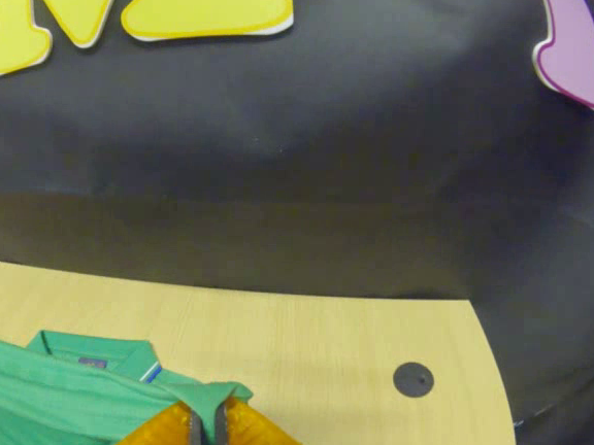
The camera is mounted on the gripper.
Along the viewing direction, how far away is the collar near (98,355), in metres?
roughly 0.298 metres
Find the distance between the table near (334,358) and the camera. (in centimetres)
roughly 35.8 centimetres
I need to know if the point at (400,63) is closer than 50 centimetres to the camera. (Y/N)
Y
